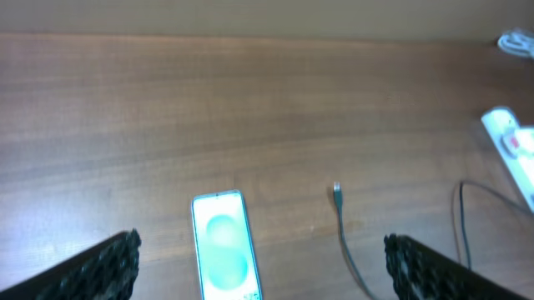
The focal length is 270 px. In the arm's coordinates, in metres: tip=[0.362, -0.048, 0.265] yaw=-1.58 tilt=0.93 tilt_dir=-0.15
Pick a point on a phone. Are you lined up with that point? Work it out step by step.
Phone: at (229, 277)
Spot straight below the gripper: (226, 272)
Offset right in the picture ≈ 0.004 m
Offset up in the picture ≈ -0.006 m
Picture right, in the arm's axes = (cos(yaw), sin(yaw)) = (cos(-1.58), sin(-1.58)) = (-0.009, -1.000)
Picture up, in the arm's axes = (-sin(yaw), cos(yaw)) = (1.000, -0.009)
Move = offset right × picture right + offset up × picture up = 0.004 × (-0.009, -1.000) + (-0.006) × (1.000, -0.009) = (-0.006, -0.004) m
Goal = tip + move = (0.362, -0.048) + (-0.006, -0.004) = (0.356, -0.052) m
Distance to move = √((-0.006)² + (-0.004)²) = 0.007 m
Lined up (within 0.02 m)? 0.007 < 0.02, so yes
